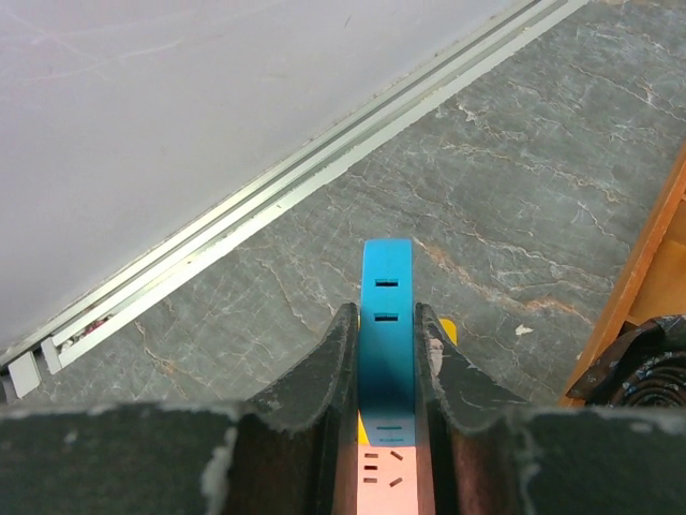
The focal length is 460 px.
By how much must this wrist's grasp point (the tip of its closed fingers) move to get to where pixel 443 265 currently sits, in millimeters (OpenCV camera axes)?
(57, -13, 176)

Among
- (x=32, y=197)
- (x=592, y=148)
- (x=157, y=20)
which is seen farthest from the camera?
(x=32, y=197)

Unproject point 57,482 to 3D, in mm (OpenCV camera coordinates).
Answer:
(-19, 15, 33)

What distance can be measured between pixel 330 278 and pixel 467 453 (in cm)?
30.0

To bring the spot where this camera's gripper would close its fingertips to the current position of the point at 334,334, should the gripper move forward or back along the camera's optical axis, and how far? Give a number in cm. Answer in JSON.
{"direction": "back", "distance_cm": 3.0}

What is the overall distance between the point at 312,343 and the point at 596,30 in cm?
34.7

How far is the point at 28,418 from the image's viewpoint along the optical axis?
0.036 m

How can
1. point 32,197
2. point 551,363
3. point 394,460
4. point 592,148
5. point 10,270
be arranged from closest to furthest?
point 394,460
point 551,363
point 592,148
point 32,197
point 10,270

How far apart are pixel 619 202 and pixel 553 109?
0.092 meters

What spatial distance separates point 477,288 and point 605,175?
0.127 meters

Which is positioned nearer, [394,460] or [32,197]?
[394,460]

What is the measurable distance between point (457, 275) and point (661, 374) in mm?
137

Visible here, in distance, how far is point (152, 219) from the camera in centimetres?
42.4

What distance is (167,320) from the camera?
36.3cm

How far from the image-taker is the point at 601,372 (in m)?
0.207

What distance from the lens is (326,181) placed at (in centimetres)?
37.7

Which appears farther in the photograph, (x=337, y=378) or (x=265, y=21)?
(x=265, y=21)

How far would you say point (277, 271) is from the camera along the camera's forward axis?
0.356m

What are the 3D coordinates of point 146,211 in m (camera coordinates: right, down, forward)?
(-0.165, -0.039, 0.413)

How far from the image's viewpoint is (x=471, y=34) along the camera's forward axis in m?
0.438

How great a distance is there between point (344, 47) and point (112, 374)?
316mm

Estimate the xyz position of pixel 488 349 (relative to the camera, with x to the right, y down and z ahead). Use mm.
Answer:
(95, 60, 294)

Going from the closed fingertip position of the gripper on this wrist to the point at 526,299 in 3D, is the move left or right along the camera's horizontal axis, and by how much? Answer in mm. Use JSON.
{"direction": "right", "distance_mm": 109}

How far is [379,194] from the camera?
35.9cm

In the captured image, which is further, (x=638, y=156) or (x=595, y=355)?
(x=638, y=156)

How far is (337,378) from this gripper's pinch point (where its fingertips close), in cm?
6.0

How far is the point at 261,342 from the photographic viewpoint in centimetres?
33.7
